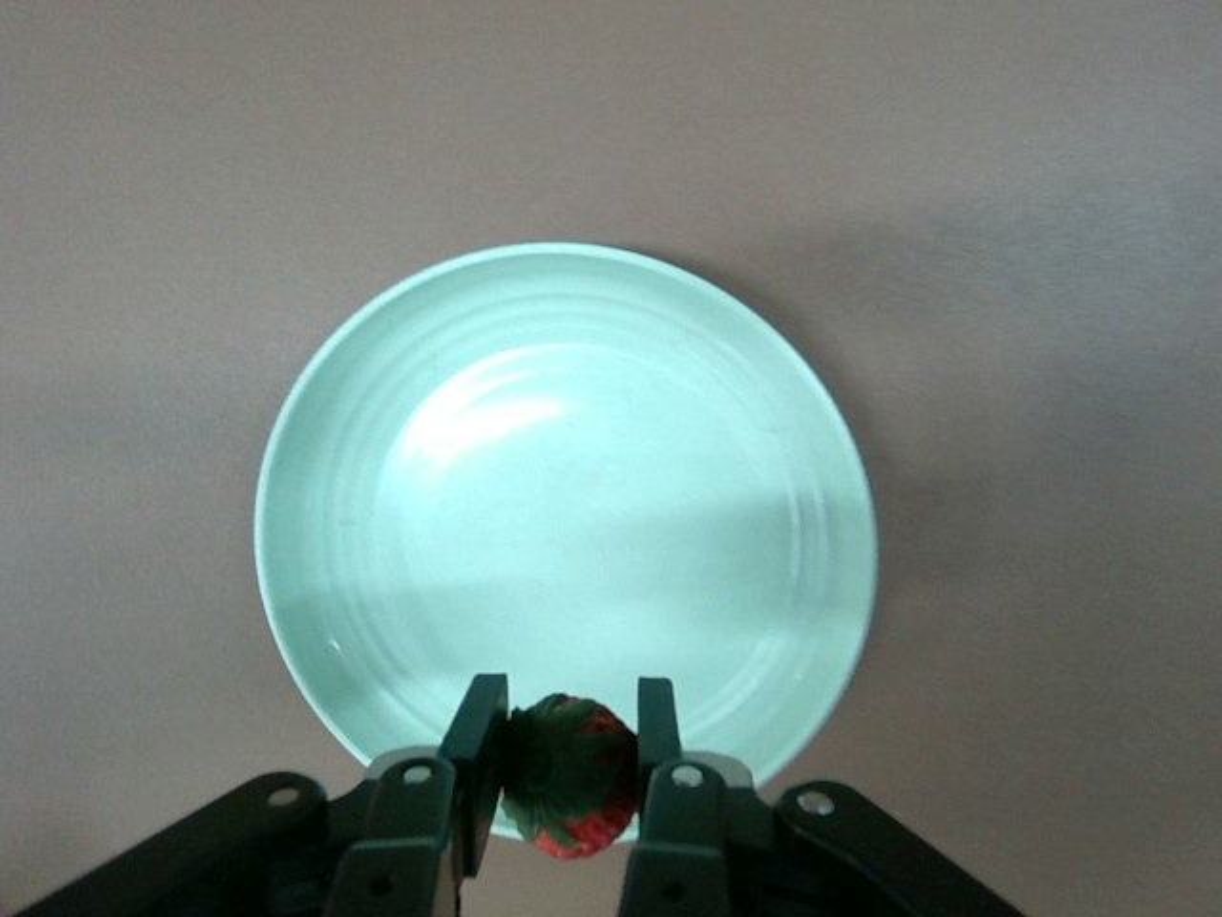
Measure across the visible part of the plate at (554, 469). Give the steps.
Actual size: about 19.5 cm
Edge pixels: (256, 493), (874, 523)
Size in the image = sqrt((874 - 256)^2 + (523 - 493)^2) = 619 px
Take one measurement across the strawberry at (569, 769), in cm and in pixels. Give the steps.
Actual size: about 3.0 cm
Edge pixels: (569, 696), (569, 856)
Size in the image = 856 - 696 = 160 px
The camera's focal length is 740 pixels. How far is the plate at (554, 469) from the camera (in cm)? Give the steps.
Depth = focal length * actual size / size in the image = 740 * 19.5 / 619 = 23.3 cm
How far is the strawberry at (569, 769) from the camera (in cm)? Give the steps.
Depth = focal length * actual size / size in the image = 740 * 3.0 / 160 = 13.9 cm
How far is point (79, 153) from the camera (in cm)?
24.9
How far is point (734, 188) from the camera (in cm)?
23.5
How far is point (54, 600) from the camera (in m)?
0.280
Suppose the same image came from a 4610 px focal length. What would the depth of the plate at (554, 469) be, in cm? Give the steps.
Depth = focal length * actual size / size in the image = 4610 * 19.5 / 619 = 145.2 cm
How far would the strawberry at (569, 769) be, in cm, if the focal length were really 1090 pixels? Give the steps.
Depth = focal length * actual size / size in the image = 1090 * 3.0 / 160 = 20.4 cm
